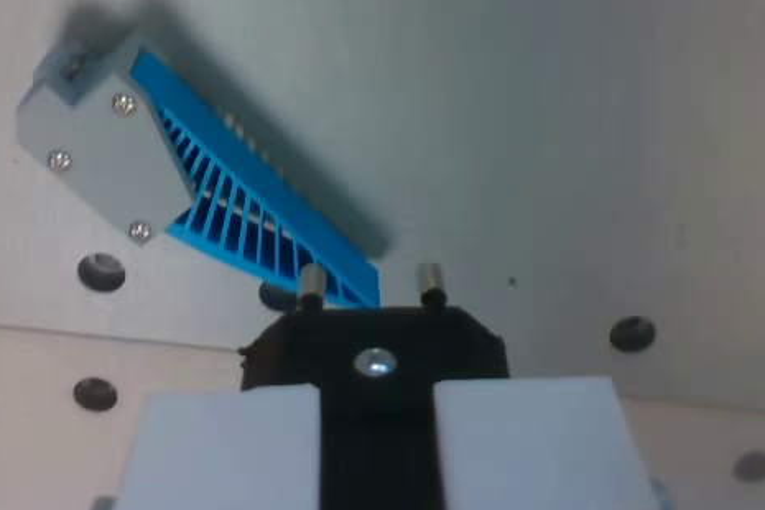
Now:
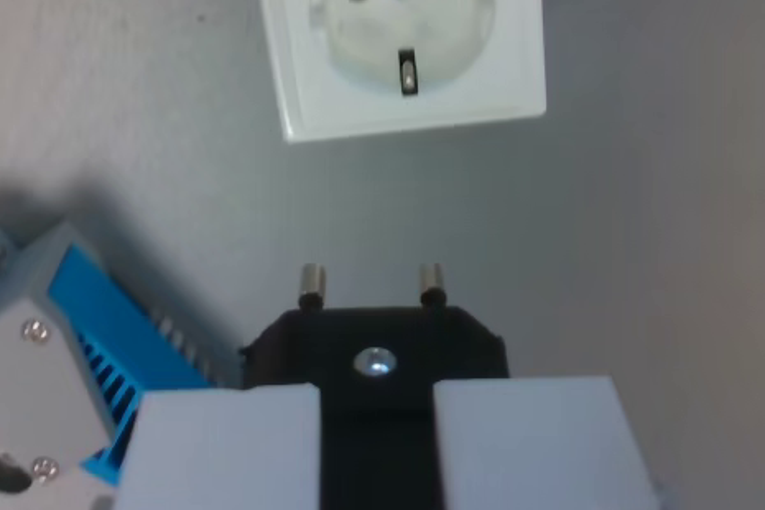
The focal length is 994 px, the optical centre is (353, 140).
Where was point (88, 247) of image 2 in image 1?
[156, 50]
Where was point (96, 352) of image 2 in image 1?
[174, 126]
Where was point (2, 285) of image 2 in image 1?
[90, 75]
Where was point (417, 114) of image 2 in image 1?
out of view
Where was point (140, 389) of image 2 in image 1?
[213, 157]
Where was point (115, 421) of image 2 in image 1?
[195, 187]
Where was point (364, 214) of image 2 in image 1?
[390, 2]
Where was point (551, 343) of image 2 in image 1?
[562, 108]
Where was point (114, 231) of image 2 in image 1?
[177, 36]
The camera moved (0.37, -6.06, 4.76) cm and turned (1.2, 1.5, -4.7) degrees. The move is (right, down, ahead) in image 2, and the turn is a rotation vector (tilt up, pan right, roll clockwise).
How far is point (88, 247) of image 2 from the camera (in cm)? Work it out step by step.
Same point in image 1: (156, 50)
Lens distortion: small
With the camera's turn undone = (156, 50) rotated by (-1.2, -1.5, 4.7) degrees = (136, 54)
Disparity in y = 54 - 247 = -193 px
Pixels from centre = 54 - 140 = -86 px
Depth = (focal length * move down - pixels from centre * move ahead) / disparity = (994 * (-6.06) - (-86) * 4.76) / (-193) = (-6023.64 - (-409.36)) / (-193) = -5614.28 / (-193) = 29.1 cm
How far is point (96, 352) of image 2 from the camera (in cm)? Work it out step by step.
Same point in image 1: (174, 126)
Lens distortion: small
With the camera's turn undone = (174, 126) rotated by (-1.2, -1.5, 4.7) degrees = (148, 131)
Disparity in y = 131 - 352 = -221 px
Pixels from centre = 131 - 140 = -9 px
Depth = (focal length * move down - pixels from centre * move ahead) / disparity = (994 * (-6.06) - (-9) * 4.76) / (-221) = (-6023.64 - (-42.84)) / (-221) = -5980.8 / (-221) = 27.1 cm
